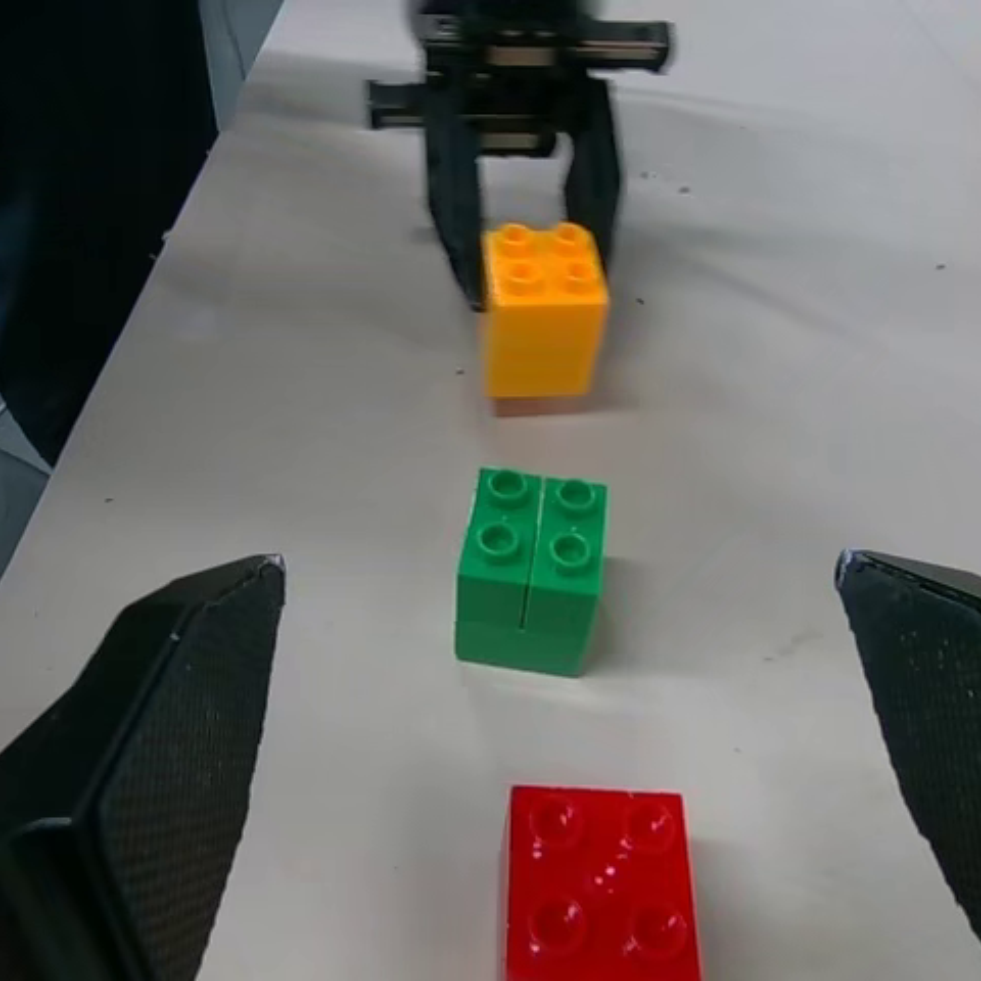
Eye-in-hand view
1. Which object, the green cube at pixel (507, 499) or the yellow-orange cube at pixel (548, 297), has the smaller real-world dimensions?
The green cube
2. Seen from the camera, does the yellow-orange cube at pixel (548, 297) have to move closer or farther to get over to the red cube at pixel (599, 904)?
Closer
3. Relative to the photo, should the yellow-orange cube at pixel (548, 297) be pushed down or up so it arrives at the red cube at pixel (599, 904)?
Down
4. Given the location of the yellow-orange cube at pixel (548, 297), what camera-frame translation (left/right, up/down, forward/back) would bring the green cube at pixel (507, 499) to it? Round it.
Right by 0.01 metres, up by 0.05 metres, forward by 0.04 metres
